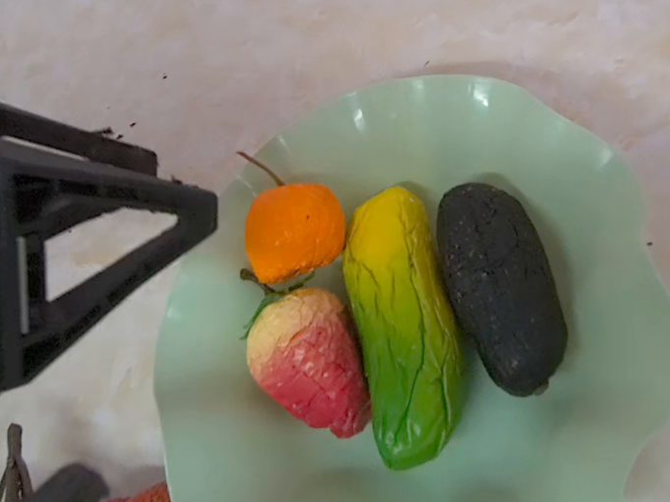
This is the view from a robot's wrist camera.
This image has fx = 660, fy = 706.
For pixel (333,490) and pixel (76,477), whose distance to the camera is larger? Pixel (333,490).
am i right that pixel (440,90) is further from camera than pixel (141,404) Nope.
Could you estimate how far pixel (464,289) is from the camera? ~11.6 in.
Give me the depth of pixel (617,132). ~13.6 in.
Pixel (464,289) from pixel (141,404), distance? ~7.7 in.
What distance is pixel (392,363) from the camera at? ~11.8 in.
Taking depth into account, what's the distance between pixel (392,363) and pixel (617,132)? ~6.8 in.
